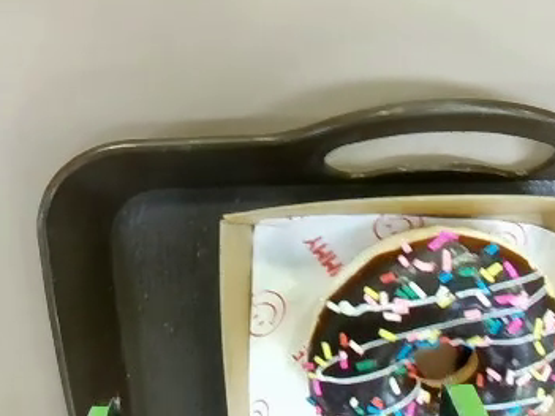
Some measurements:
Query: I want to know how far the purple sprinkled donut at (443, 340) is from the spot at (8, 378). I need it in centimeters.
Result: 19.2 centimeters
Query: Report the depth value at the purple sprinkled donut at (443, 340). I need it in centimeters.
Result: 18.0 centimeters
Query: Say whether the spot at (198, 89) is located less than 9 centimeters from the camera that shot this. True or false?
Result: false
